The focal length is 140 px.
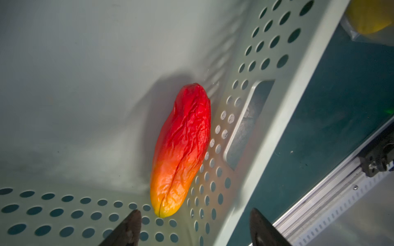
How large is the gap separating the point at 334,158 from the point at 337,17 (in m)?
0.265

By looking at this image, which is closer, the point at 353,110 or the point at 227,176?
the point at 227,176

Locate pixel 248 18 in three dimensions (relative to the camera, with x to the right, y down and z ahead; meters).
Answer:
(0.054, -0.108, 0.138)

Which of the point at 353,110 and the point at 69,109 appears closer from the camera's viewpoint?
the point at 69,109

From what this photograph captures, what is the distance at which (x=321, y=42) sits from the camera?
0.254ft

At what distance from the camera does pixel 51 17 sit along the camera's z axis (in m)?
0.104

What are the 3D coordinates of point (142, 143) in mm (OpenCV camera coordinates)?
(-57, 11, 151)

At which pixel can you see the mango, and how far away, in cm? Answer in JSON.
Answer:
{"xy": [181, 149], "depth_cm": 12.1}

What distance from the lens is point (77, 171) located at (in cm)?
14.3

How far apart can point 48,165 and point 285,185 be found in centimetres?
32.1

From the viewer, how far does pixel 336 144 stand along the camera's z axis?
23.7cm

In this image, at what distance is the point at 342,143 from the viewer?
24.0 cm

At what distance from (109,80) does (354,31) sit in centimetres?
29.2

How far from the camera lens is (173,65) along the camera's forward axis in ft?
0.443

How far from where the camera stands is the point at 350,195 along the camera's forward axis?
29.7cm

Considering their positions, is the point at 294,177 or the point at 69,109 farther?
the point at 294,177

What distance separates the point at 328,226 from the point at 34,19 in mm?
559

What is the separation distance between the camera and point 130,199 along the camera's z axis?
0.165 m
